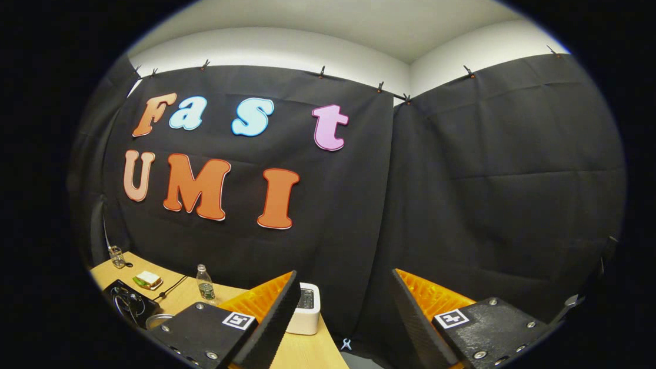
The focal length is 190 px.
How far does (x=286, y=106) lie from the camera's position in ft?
2.666

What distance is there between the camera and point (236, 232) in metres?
0.755

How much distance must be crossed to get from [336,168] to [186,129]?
2.430 feet

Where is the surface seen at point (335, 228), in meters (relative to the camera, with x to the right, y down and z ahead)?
(0.031, 0.217, 0.826)

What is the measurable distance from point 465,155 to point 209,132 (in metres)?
1.037

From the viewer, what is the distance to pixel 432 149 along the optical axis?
0.725m

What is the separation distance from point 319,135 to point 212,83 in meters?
0.649

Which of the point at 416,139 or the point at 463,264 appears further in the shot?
the point at 416,139

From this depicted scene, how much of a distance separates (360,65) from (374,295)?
172.3 cm

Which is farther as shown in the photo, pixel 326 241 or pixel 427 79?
pixel 427 79

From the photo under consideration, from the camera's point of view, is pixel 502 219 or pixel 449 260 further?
pixel 449 260

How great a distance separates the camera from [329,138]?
2.782 ft

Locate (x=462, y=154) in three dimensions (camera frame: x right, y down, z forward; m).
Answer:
(0.490, -0.142, 0.588)

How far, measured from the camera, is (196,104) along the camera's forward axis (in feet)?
2.254

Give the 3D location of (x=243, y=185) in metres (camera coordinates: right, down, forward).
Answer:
(-0.356, -0.002, 0.768)

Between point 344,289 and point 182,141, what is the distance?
110.6 centimetres

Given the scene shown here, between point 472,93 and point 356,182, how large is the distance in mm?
710

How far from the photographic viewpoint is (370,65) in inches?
49.64

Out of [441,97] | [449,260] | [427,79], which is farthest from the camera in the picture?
[427,79]

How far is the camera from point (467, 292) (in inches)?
16.35

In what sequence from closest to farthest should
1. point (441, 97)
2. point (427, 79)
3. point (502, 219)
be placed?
point (502, 219) < point (441, 97) < point (427, 79)

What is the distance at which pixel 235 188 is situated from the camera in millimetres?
756

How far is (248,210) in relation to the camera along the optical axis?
0.771m
